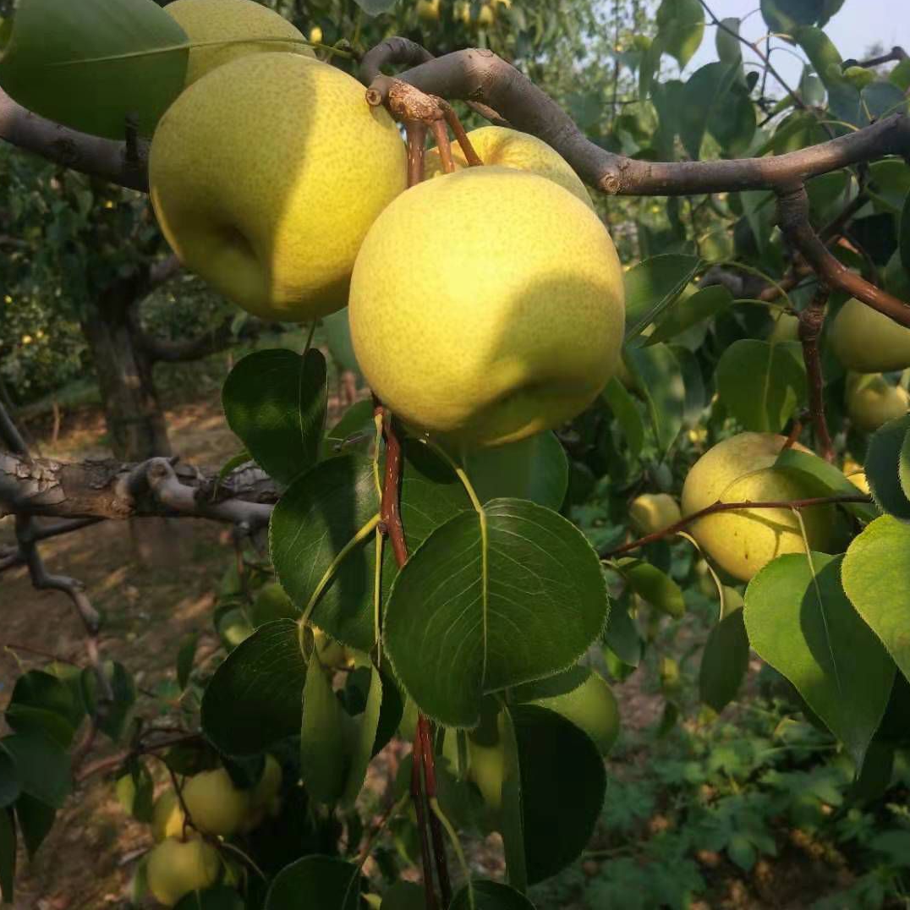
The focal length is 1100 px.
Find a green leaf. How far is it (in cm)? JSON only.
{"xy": [492, 605], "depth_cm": 39.4}
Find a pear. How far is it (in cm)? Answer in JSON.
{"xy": [487, 306], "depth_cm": 36.2}
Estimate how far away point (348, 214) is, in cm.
39.6
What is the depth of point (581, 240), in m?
0.373
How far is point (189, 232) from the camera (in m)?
0.420
